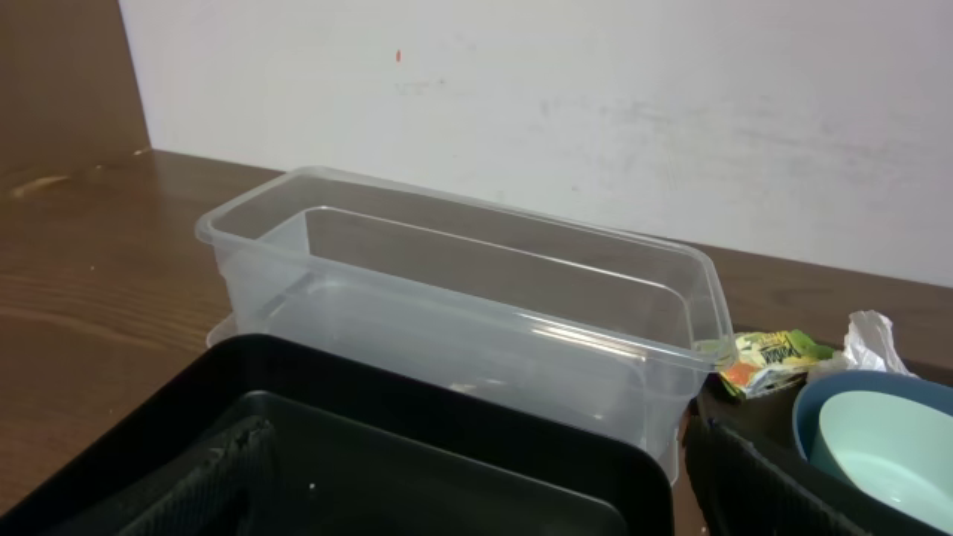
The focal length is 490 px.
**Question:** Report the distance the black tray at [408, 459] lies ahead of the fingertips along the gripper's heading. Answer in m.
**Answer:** 0.135 m

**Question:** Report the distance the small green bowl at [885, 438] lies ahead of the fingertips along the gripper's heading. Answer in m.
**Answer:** 0.156 m

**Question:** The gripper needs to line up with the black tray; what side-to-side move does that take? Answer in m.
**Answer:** left by 0.041 m

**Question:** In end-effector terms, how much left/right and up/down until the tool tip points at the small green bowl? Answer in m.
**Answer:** right by 0.258 m / down by 0.159 m

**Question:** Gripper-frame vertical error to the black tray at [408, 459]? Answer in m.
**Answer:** down by 0.154 m

